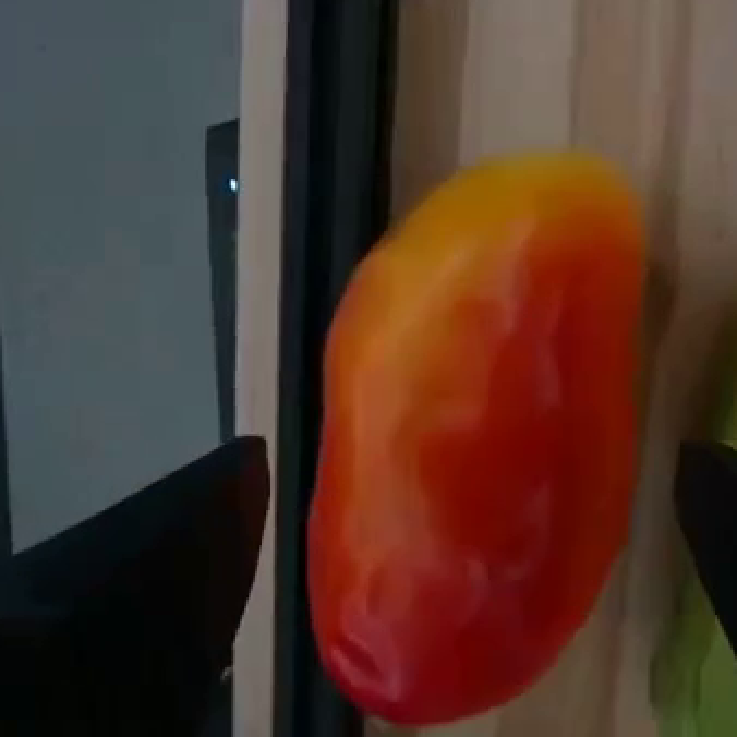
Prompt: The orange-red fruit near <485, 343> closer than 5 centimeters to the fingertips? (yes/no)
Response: Yes

